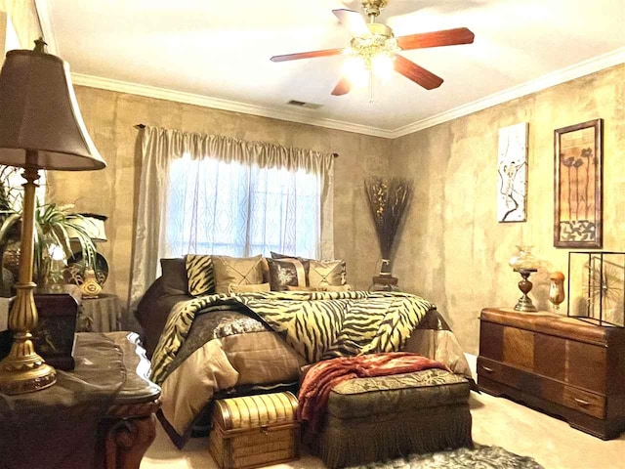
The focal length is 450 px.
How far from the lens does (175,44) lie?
3.43 metres

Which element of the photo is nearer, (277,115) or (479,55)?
(479,55)

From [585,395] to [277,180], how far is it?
134 inches

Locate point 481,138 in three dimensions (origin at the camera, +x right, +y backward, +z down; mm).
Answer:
(1679, -4461, -953)

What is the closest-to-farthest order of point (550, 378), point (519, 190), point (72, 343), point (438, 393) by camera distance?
point (72, 343), point (438, 393), point (550, 378), point (519, 190)

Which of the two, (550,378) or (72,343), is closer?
(72,343)

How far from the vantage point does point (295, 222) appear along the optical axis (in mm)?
5027

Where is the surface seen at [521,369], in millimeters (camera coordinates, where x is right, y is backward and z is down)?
(1551, -3332, 1001)

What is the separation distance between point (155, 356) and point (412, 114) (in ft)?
12.0

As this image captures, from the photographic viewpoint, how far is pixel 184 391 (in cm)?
243

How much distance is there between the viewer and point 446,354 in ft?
10.3

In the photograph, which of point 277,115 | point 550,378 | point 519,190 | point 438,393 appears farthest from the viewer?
point 277,115

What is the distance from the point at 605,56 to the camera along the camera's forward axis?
131 inches

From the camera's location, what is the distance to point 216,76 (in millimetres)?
4059

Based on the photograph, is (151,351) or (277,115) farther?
(277,115)

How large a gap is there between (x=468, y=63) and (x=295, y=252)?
2.57 metres

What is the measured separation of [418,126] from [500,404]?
3.18 metres

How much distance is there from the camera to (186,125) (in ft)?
15.1

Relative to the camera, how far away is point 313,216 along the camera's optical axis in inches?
203

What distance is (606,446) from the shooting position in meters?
2.68

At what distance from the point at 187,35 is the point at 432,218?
3.13 meters

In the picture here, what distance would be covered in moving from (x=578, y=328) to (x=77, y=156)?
3097 millimetres

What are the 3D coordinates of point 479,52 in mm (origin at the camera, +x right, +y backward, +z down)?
(1245, -3346, -1354)
